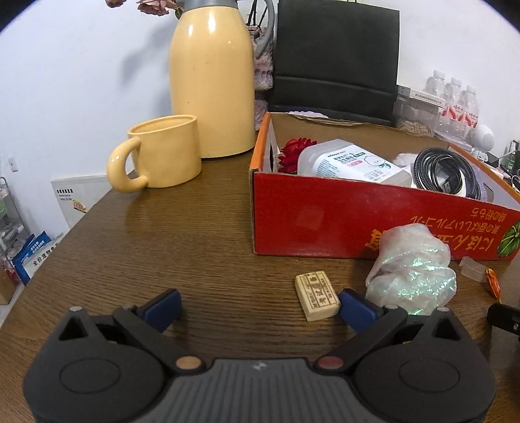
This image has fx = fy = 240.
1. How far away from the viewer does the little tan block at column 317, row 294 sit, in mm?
146mm.
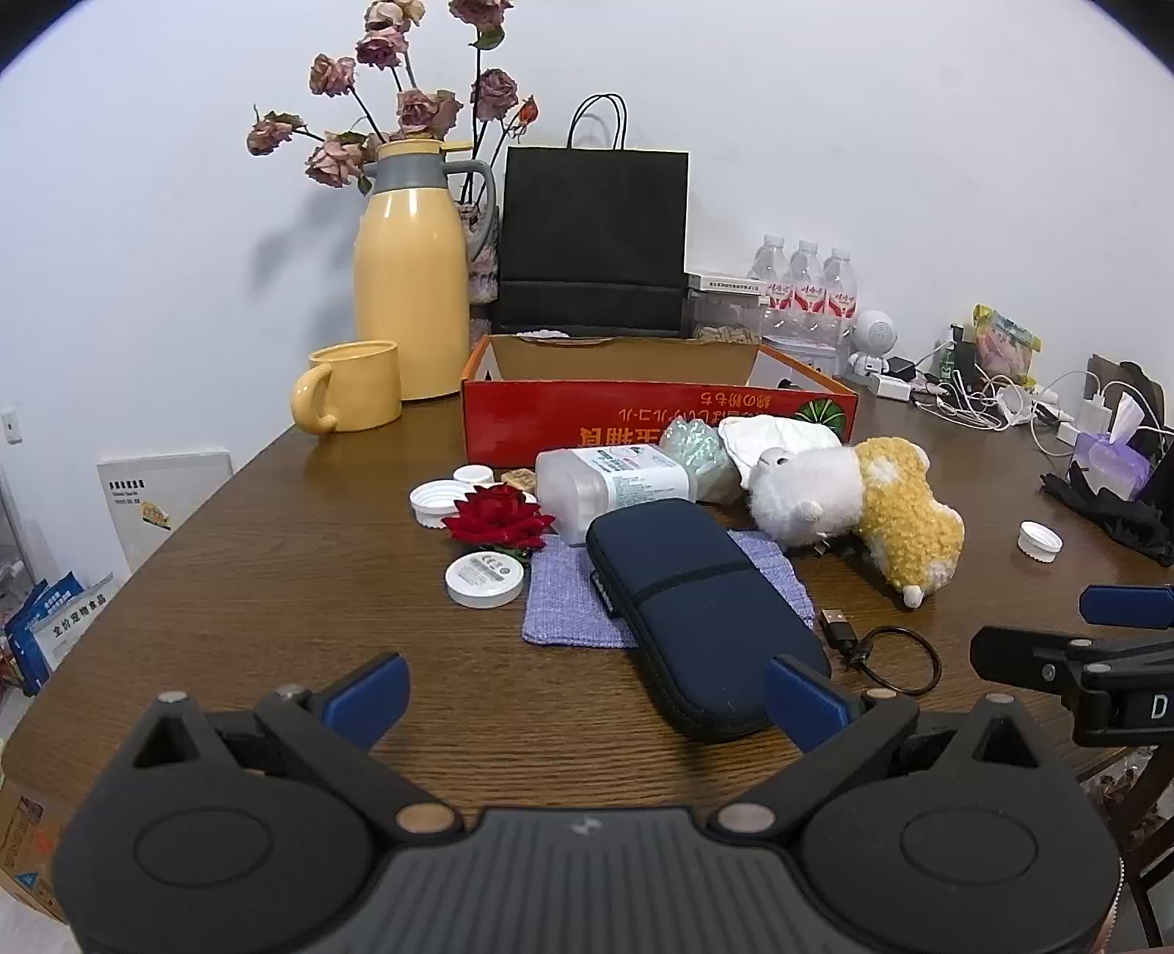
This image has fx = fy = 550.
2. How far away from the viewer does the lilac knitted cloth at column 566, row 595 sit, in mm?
267mm.
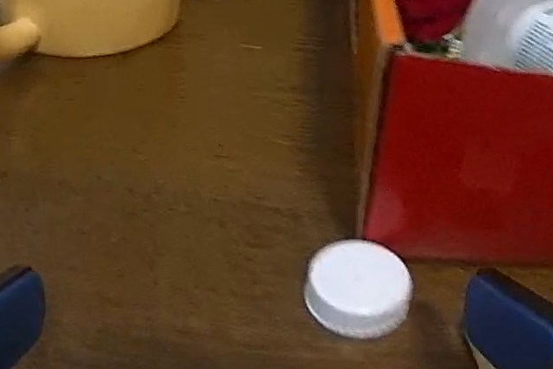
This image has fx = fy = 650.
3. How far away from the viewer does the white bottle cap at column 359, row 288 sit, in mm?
171mm.
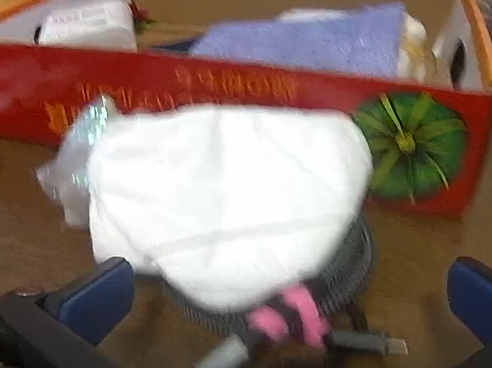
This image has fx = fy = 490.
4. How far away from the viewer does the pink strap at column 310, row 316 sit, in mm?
159mm.
